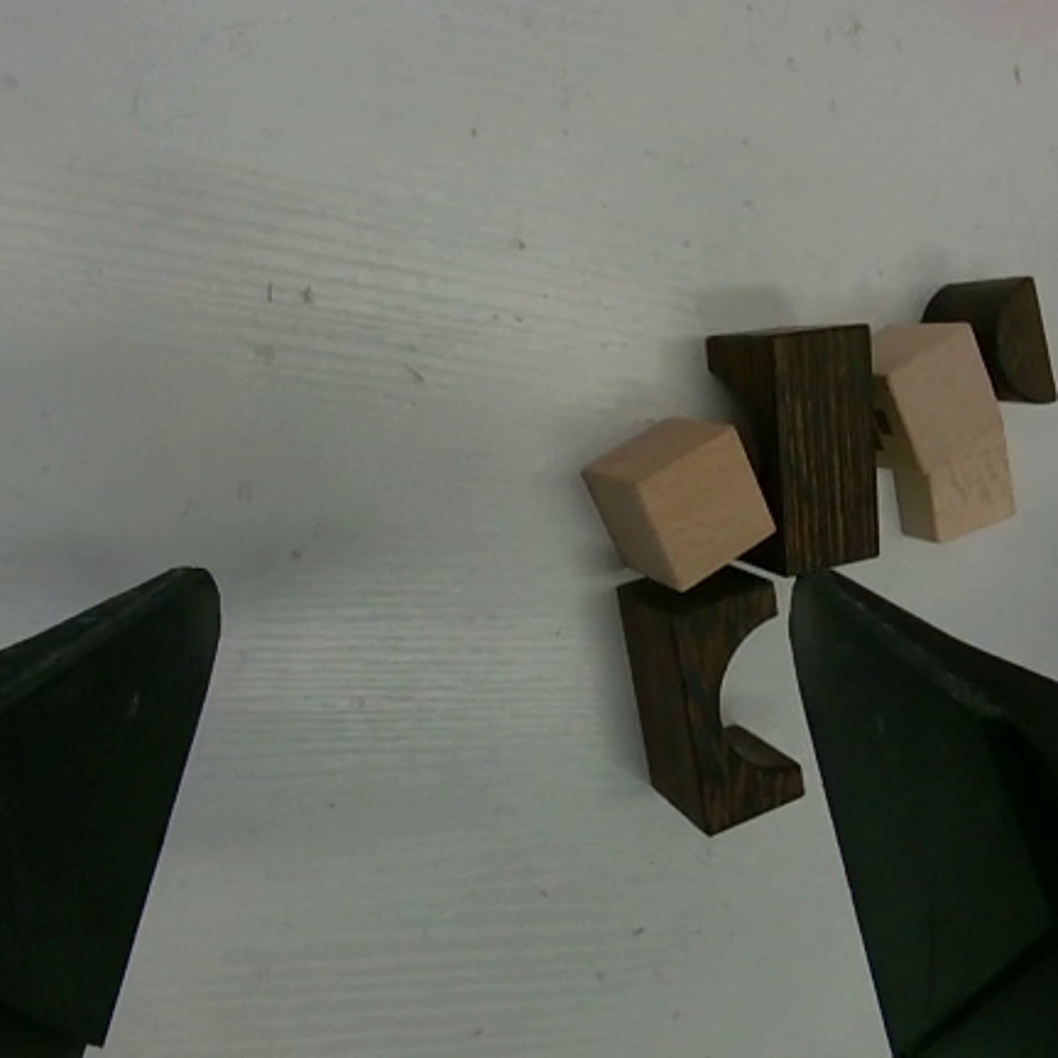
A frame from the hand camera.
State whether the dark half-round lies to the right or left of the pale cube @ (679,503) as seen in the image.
Right.

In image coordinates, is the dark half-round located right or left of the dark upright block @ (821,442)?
Right.

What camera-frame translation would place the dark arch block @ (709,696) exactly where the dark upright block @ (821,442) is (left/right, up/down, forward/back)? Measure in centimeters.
Right by 2.8 cm; up by 6.2 cm; forward by 0.3 cm.

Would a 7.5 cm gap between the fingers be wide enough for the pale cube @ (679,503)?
Yes.

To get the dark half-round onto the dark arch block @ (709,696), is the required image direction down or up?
Down.

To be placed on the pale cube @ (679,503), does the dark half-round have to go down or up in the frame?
Down.

